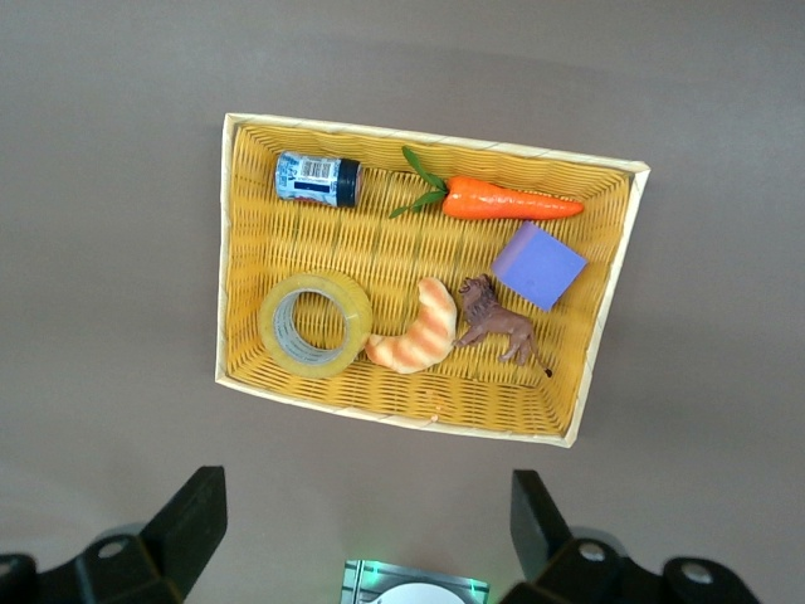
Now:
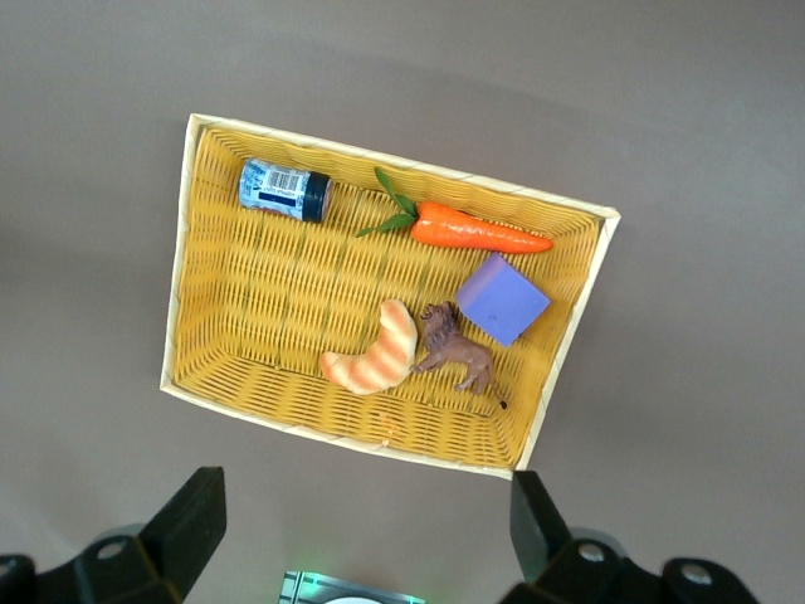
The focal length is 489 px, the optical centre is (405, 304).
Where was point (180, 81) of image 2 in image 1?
[212, 87]
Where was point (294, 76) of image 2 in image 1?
[318, 70]
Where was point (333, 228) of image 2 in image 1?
[367, 212]
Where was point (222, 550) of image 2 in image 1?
[283, 541]
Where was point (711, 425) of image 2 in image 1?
[766, 379]
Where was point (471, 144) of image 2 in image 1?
[493, 116]
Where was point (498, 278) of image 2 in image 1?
[532, 243]
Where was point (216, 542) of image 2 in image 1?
on the gripper
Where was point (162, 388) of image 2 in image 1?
[217, 380]
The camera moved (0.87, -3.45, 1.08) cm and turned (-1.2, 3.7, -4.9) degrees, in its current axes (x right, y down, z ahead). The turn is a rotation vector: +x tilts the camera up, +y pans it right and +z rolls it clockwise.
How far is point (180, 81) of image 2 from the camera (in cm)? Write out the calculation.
Match in image 1: (212, 87)
Lens distortion: small
With the camera's turn undone = (212, 87) rotated by (1.2, -3.7, 4.9) degrees = (193, 51)
Shift in y = 51 - 81 = -30 px
Pixels from centre = 51 - 304 = -253 px
Depth = (focal length × move down - pixels from centre × move ahead) / shift = (489 × (-3.45) - (-253) × 1.08) / (-30) = (-1687.05 - (-273.24)) / (-30) = -1413.81 / (-30) = 47.1 cm
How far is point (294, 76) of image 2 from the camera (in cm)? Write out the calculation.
Match in image 1: (318, 70)
Lens distortion: small
With the camera's turn undone = (318, 70) rotated by (1.2, -3.7, 4.9) degrees = (305, 46)
Shift in y = 46 - 76 = -30 px
Pixels from centre = 46 - 304 = -258 px
Depth = (focal length × move down - pixels from centre × move ahead) / shift = (489 × (-3.45) - (-258) × 1.08) / (-30) = (-1687.05 - (-278.64)) / (-30) = -1408.41 / (-30) = 46.9 cm
